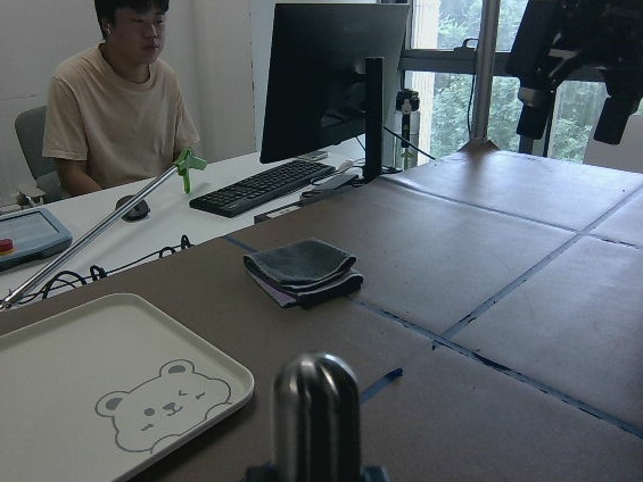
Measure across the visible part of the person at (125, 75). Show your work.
Physical size ≈ 36.1 cm
Endpoints: (48, 92), (169, 67)
Size in the image = sqrt((169 - 48)^2 + (92 - 67)^2) = 124 px
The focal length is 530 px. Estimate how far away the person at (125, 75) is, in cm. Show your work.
Depth = focal length * physical size / size in the image = 530 * 36.1 / 124 = 154.3 cm
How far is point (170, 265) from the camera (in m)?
0.760
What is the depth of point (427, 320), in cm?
60.5
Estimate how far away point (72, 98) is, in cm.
147.2
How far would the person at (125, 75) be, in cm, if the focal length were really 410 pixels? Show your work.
Depth = focal length * physical size / size in the image = 410 * 36.1 / 124 = 119.4 cm
